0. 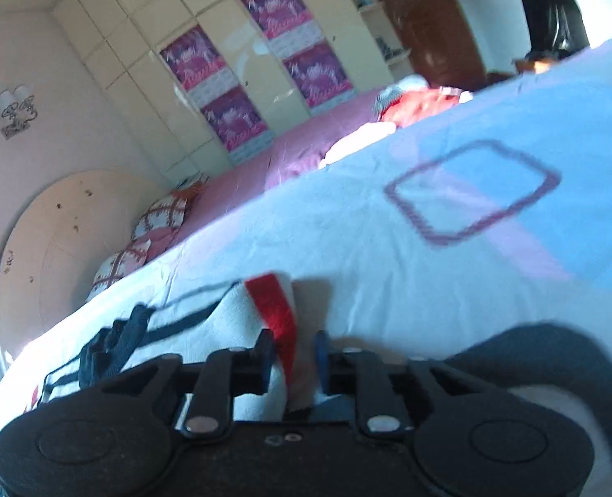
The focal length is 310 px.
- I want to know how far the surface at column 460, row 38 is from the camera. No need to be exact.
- 2.3 m
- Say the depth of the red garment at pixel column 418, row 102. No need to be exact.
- 1.1 m
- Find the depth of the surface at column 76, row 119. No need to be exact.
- 1.6 m
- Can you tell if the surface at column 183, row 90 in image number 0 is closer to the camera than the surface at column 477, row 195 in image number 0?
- No
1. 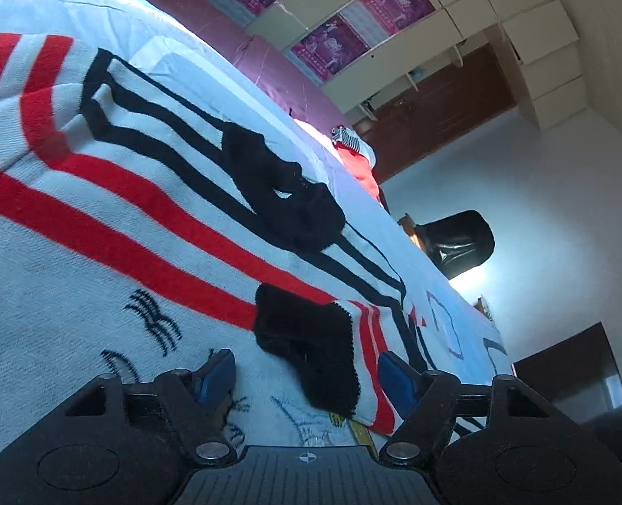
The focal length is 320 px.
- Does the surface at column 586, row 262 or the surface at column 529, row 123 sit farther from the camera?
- The surface at column 529, row 123
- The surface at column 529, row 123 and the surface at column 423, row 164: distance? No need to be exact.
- 1.4 m
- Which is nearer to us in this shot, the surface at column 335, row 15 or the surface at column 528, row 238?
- The surface at column 335, row 15
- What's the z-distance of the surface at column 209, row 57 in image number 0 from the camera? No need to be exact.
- 2.0 m
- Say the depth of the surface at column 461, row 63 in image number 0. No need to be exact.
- 2.5 m
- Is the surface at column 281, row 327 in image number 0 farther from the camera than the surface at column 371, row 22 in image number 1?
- No
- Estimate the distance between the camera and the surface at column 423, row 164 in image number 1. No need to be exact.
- 3.5 m
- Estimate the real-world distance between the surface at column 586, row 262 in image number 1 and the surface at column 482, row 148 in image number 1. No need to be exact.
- 1.7 m
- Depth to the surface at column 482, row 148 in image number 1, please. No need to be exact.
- 3.1 m
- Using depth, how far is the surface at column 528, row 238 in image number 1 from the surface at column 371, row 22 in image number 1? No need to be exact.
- 2.2 m
